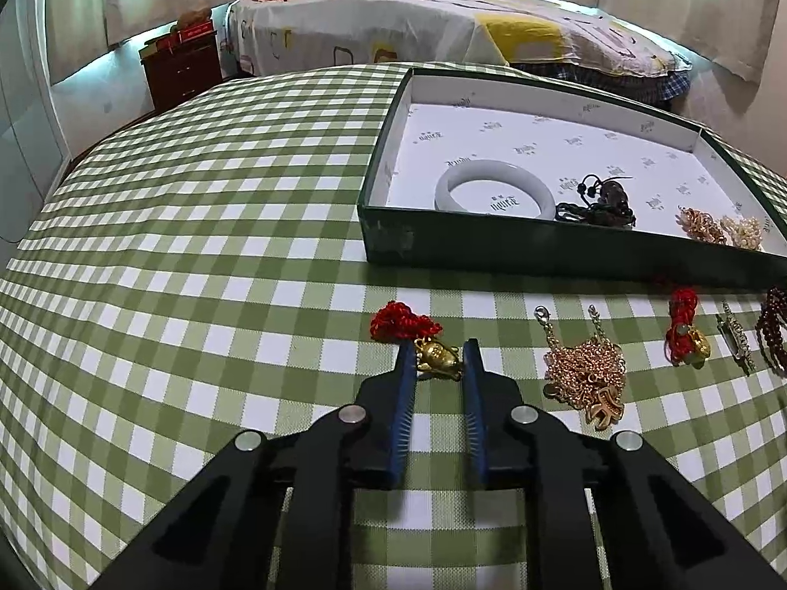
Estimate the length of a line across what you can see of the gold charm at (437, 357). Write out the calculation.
Actual size ≈ 1.4 cm
Endpoints: (435, 376), (440, 341)
Apparent size = √((440 − 435)² + (376 − 341)²) = 35 px
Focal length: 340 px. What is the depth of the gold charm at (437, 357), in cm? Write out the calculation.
Distance from the camera = focal length × actual size ÷ apparent size = 340 × 1.4 ÷ 35 = 13.6 cm
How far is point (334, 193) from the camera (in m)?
0.20
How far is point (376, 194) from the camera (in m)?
0.16
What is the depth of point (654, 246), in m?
0.14
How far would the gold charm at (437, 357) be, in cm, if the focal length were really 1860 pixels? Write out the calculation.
Distance from the camera = focal length × actual size ÷ apparent size = 1860 × 1.4 ÷ 35 = 74.4 cm
